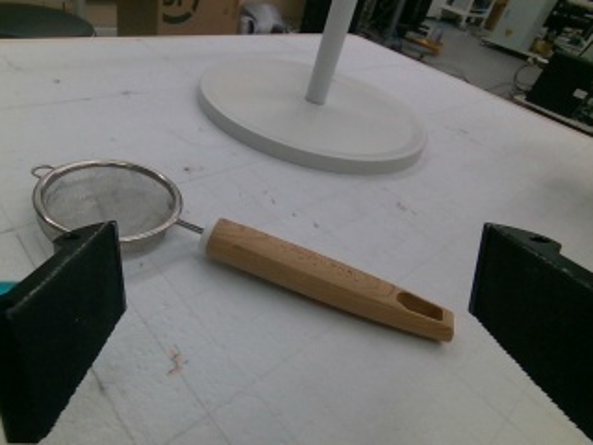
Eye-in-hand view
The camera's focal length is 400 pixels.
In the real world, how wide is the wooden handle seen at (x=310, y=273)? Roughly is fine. The width of the wooden handle seen at (x=310, y=273) is 20 mm.
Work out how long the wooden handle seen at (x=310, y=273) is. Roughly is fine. The object referred to as the wooden handle seen at (x=310, y=273) is roughly 121 mm long.
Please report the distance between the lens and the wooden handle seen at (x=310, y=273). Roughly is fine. The wooden handle seen at (x=310, y=273) appears at a camera distance of 187 mm.
